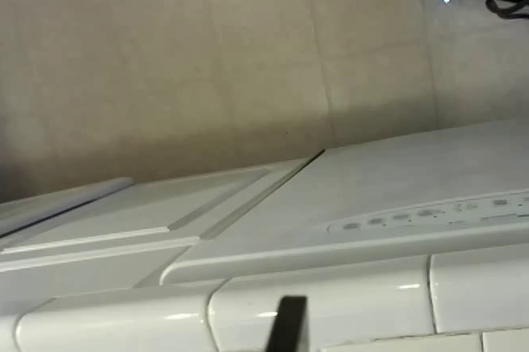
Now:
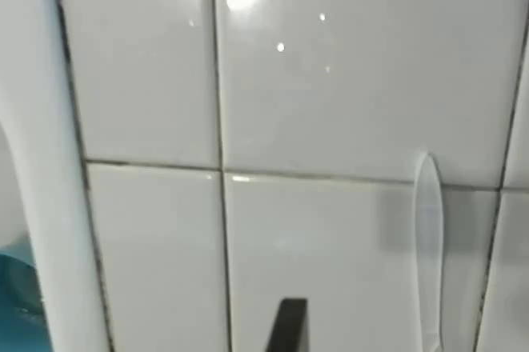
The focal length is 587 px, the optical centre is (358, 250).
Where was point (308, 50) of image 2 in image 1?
out of view
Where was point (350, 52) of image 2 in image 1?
out of view
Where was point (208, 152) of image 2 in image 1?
out of view
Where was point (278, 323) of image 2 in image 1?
on the gripper
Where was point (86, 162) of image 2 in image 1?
out of view
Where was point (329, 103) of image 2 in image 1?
out of view
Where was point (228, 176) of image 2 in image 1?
out of view
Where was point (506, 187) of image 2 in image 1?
out of view
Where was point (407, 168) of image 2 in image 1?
out of view
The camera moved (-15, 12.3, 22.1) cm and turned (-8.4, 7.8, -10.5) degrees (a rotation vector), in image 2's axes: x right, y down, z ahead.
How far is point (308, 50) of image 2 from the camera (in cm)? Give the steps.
Match in image 1: out of view, so can't triangulate
Depth by eye ≈ 21.7 cm
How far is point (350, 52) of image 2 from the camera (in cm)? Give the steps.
Match in image 1: out of view, so can't triangulate
Depth by eye ≈ 21.6 cm
